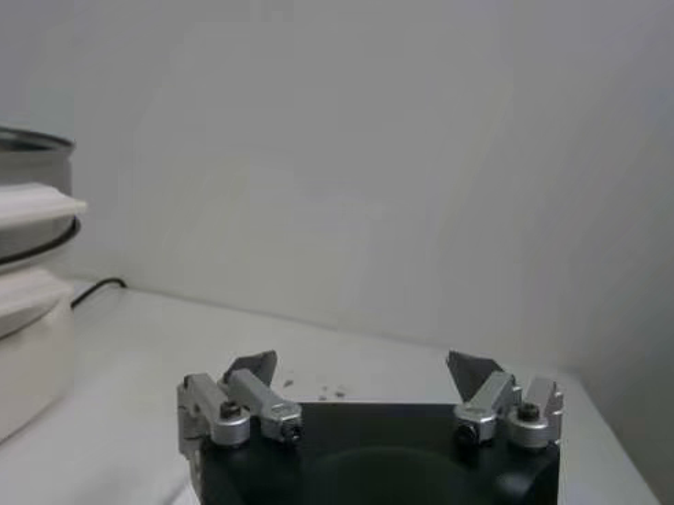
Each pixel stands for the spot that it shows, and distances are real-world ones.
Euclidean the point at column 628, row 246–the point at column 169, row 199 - 59 centimetres
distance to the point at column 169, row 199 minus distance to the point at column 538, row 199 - 9 centimetres
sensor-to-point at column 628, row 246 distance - 54 centimetres
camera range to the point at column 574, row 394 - 52 centimetres
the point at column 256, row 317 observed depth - 62 centimetres
